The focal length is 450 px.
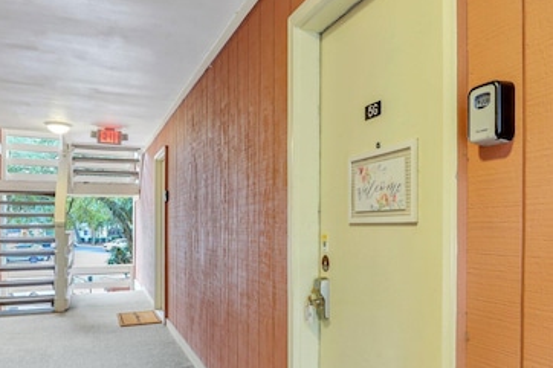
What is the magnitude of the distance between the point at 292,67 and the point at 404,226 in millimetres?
863

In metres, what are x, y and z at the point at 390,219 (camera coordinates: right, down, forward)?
(0.35, 0.11, 1.33)

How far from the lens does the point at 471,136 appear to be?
0.87 meters

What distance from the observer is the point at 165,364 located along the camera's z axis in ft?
12.1

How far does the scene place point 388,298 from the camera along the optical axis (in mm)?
1324

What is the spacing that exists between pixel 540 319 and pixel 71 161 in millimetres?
6721

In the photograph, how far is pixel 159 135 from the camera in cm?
590

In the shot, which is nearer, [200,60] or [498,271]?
[498,271]

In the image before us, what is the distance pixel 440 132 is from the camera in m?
1.14

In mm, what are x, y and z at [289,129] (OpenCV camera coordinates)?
(61, -216, 1828)

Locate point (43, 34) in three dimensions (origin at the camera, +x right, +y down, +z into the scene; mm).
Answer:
(-1378, -885, 2945)

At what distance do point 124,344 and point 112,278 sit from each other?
429 cm

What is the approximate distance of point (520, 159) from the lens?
81 centimetres

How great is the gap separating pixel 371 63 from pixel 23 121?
5261 mm

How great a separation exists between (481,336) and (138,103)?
14.2 ft

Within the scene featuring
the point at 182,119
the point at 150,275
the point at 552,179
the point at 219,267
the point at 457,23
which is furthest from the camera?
the point at 150,275

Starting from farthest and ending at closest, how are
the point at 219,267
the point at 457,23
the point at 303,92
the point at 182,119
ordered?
the point at 182,119, the point at 219,267, the point at 303,92, the point at 457,23

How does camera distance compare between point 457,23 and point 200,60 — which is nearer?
point 457,23

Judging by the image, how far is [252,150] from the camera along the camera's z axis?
91.5 inches

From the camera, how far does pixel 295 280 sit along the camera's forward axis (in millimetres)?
1730

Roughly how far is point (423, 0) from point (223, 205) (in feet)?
6.18

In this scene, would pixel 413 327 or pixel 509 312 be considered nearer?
pixel 509 312

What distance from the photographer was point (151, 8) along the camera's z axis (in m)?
2.56
